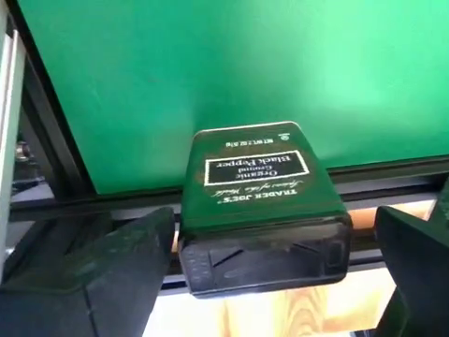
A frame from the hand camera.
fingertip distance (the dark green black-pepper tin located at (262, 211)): 0.9 centimetres
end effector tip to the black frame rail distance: 13.8 centimetres
